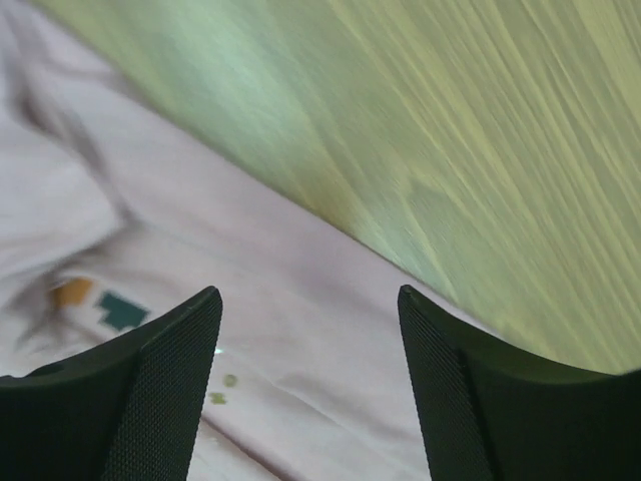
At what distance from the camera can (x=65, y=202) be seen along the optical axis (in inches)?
8.30

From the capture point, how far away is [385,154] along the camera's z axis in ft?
0.72

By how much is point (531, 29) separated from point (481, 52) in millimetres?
30

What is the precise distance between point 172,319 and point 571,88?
239 mm

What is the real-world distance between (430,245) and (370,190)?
48 mm

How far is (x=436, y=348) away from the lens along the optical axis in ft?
0.33

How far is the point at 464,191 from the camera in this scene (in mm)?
226

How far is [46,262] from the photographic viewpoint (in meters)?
0.22

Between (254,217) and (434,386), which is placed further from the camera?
(254,217)

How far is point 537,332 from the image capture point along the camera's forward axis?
9.58 inches

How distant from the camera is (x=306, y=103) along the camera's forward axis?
214 mm

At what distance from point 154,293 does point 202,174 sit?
0.239 feet

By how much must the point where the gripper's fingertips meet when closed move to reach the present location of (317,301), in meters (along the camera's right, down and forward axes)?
(0.003, 0.014, 0.079)

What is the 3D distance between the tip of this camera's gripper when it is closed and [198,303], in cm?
4.1

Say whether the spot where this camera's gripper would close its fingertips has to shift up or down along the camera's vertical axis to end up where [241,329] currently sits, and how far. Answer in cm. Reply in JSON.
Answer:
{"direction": "down", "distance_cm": 3.1}

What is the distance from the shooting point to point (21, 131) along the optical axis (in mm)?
204

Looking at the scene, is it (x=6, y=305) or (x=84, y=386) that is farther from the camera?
(x=6, y=305)

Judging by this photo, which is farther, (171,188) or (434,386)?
(171,188)

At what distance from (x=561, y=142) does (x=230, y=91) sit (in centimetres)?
18.9

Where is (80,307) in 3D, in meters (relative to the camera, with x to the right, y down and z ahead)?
(-0.141, 0.037, 0.225)

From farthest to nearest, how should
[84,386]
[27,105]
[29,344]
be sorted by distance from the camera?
1. [29,344]
2. [27,105]
3. [84,386]

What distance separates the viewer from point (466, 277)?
0.23m

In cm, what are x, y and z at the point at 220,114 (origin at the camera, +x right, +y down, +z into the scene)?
(-5.6, -6.9, 21.3)

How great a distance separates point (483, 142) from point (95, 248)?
22.7 centimetres

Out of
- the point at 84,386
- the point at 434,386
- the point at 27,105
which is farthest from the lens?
the point at 27,105

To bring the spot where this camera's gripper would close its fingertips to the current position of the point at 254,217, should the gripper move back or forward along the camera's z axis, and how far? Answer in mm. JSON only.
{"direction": "forward", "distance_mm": 68}

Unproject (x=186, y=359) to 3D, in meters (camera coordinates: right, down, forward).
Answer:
(-0.039, 0.033, 0.111)
